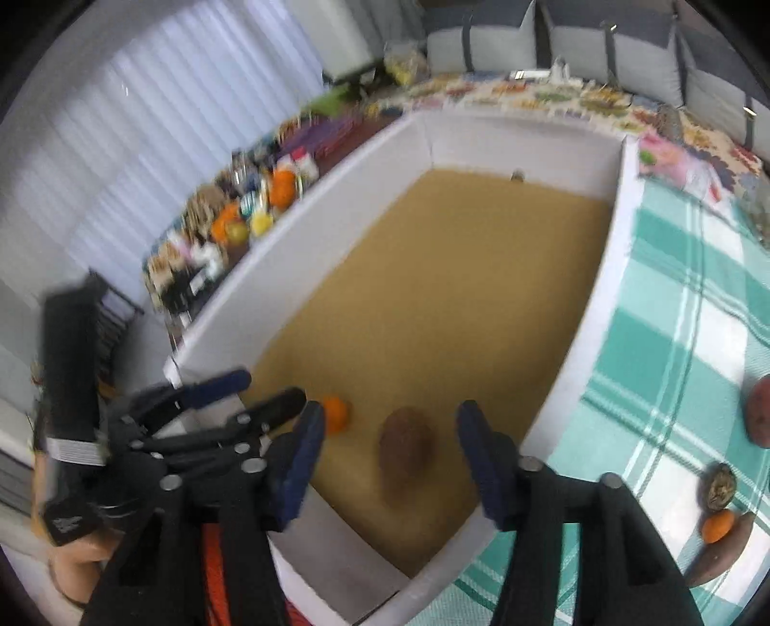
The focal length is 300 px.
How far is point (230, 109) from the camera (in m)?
1.769
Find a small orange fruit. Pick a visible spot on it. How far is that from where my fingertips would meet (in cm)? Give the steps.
Where the fingertips would meet: pixel (392, 412), depth ≈ 12.9 cm
Small orange fruit: pixel (335, 407), depth ≈ 24.3 cm
Forward = object depth − fingertip depth = 24.3 − 12.9 = 11.4 cm
Right of the fingertips ≈ -4.7 cm
Down from the fingertips ≈ 2.9 cm
Straight-line distance = √(forward² + right² + down²) = √(11.4² + (-4.7)² + 2.9²) = 12.7 cm
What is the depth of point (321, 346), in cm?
30.8
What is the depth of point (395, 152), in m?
0.350
